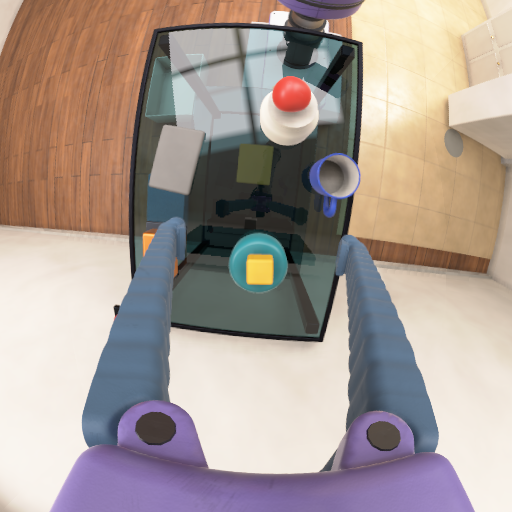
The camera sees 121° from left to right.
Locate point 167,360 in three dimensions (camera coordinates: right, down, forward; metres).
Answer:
(-0.037, 0.043, 0.090)

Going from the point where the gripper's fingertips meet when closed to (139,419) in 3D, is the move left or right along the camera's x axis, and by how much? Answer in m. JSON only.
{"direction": "left", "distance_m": 0.034}

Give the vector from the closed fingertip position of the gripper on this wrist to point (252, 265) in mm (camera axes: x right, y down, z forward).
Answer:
(-14, 32, 97)

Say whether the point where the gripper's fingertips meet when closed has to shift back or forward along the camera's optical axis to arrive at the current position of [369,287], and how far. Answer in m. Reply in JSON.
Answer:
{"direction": "back", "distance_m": 0.157}

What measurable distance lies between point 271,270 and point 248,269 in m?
0.038

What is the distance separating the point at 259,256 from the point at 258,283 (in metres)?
0.047

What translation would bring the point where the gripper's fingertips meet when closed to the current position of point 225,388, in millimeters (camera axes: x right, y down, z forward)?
(-66, 270, 113)

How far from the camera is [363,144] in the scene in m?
1.174

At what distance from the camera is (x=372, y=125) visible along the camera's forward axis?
113.8 centimetres

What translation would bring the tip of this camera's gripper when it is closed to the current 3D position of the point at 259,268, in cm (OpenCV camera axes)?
(-0.2, 3.7, 9.9)

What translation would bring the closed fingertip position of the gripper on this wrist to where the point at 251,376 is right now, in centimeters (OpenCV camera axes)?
(-1.7, 26.3, 15.4)

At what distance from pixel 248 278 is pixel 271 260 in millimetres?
49

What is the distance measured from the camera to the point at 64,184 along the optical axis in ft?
4.139

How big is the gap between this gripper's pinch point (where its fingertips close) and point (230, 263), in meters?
0.157

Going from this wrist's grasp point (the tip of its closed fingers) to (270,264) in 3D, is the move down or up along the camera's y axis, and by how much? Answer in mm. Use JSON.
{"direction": "down", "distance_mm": 30}

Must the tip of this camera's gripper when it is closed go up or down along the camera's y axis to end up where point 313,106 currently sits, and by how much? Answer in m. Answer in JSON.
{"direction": "up", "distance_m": 0.212}

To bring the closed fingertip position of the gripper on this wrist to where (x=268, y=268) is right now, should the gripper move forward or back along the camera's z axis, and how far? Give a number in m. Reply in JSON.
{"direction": "forward", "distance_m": 0.098}

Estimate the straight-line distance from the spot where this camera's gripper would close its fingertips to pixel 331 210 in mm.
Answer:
161

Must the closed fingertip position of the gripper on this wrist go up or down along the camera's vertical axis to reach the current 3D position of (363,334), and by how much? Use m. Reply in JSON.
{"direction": "down", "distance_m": 0.052}

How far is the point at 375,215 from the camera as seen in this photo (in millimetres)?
1289
